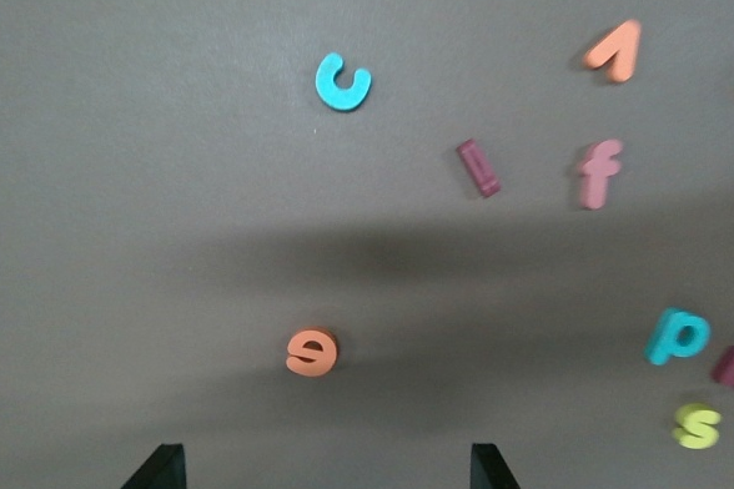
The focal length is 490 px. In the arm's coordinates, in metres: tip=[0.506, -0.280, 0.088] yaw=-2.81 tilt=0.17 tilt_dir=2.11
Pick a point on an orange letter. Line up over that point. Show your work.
Orange letter: pixel (307, 359)
Where the gripper would land: (333, 348)
Error right in the picture ≈ -0.013 m
Error up in the picture ≈ -0.008 m
Picture right, in the arm's axes = (cos(yaw), sin(yaw)) = (cos(-2.81), sin(-2.81)) = (-0.946, -0.326)
Picture up, in the arm's axes = (-sin(yaw), cos(yaw)) = (0.326, -0.946)
Move = error right × picture right + error up × picture up = -0.013 × (-0.946, -0.326) + (-0.008) × (0.326, -0.946) = (0.010, 0.012) m
New position = tip + move = (0.506, -0.280) + (0.010, 0.012) = (0.516, -0.268) m
Length of the move = √(0.010² + 0.012²) = 0.016 m
Lined up already (within 0.02 m)? 0.016 < 0.02, so yes
